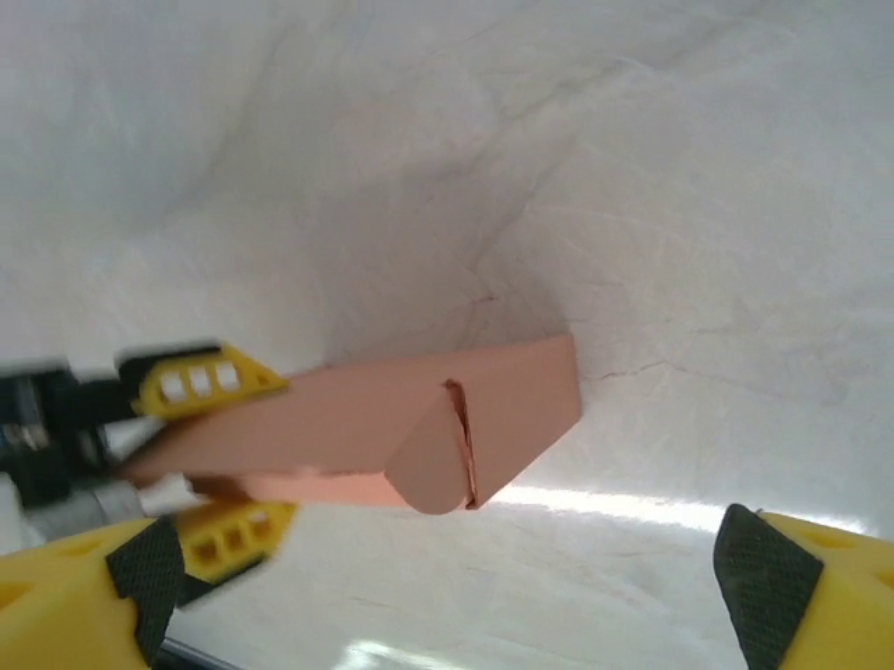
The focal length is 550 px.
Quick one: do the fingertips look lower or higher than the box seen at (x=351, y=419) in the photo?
lower

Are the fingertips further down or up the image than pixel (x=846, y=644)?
up

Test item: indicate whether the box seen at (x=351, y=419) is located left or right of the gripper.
left

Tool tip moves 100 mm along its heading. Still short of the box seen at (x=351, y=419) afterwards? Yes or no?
no

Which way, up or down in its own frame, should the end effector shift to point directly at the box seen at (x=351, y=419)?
down

